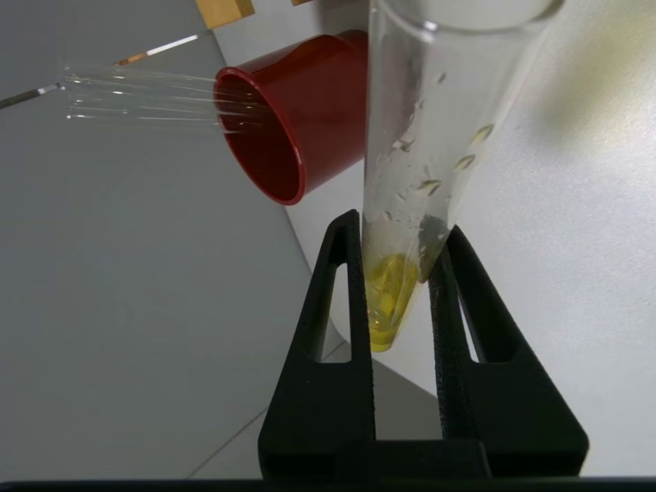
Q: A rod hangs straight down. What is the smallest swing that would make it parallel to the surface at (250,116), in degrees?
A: 21
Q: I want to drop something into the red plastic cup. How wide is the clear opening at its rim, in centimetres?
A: 7.3
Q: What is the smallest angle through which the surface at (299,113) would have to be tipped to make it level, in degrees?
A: 83
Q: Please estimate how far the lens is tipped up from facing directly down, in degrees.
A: 65
